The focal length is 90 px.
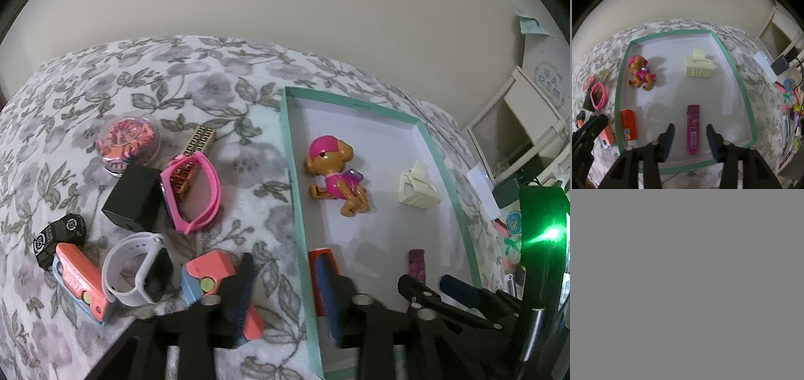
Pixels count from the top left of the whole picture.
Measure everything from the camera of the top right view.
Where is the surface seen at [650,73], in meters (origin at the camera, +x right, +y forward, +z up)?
(-0.070, 0.144, 0.052)

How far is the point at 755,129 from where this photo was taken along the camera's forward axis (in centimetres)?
11.8

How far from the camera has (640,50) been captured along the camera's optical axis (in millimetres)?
183

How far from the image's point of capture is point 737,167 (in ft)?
0.141

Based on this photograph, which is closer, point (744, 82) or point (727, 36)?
point (744, 82)

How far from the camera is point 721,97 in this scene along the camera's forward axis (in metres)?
0.159

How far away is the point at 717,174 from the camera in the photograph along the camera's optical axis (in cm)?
11.9

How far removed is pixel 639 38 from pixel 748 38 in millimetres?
426

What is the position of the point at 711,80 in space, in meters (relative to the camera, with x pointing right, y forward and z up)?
(0.042, 0.167, 0.043)

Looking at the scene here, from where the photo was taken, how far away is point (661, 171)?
9.7 centimetres

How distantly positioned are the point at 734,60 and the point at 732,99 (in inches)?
4.50

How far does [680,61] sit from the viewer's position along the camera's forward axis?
0.576 feet

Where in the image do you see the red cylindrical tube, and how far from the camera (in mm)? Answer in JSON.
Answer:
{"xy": [628, 127], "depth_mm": 113}

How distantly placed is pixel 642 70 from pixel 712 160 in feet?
0.616

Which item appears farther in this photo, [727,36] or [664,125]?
[727,36]

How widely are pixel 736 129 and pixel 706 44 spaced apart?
0.219 m

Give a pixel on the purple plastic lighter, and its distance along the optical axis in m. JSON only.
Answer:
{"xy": [693, 129], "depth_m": 0.128}

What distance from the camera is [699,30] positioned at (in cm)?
18.5

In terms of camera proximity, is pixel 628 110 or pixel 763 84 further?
pixel 763 84

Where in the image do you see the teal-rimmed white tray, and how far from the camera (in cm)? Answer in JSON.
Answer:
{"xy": [619, 81], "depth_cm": 13.0}
